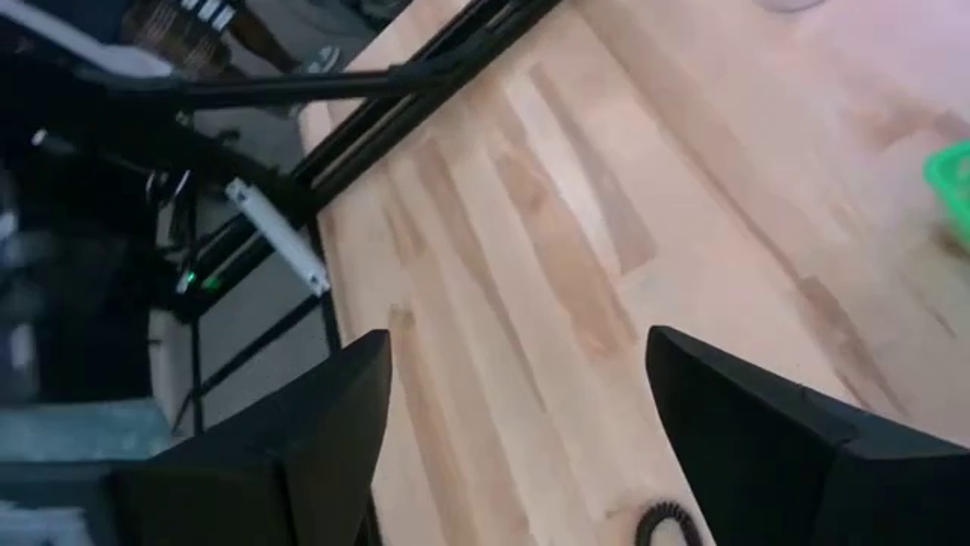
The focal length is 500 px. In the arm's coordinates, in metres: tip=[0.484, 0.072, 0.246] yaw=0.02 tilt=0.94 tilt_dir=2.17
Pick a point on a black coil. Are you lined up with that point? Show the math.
Black coil: at (664, 510)
Spot straight below the gripper: (751, 426)
Error right in the image ≈ -0.058 m
Error up in the image ≈ -0.048 m
Image right, in the arm's axes = (cos(yaw), sin(yaw)) = (cos(0.02), sin(0.02)) = (1.000, 0.020)
Image up, in the arm's axes = (-sin(yaw), cos(yaw)) = (-0.020, 1.000)
Move = error right · image right + error up · image up = -0.058 · (1.000, 0.020) + (-0.048) · (-0.020, 1.000) = (-0.057, -0.049) m
Target = tip + move = (0.484, 0.072) + (-0.057, -0.049) = (0.427, 0.023) m
Length of the move = √((-0.057)² + (-0.049)²) = 0.075 m
Lined up (within 0.02 m)? 0.075 ≥ 0.02, so no
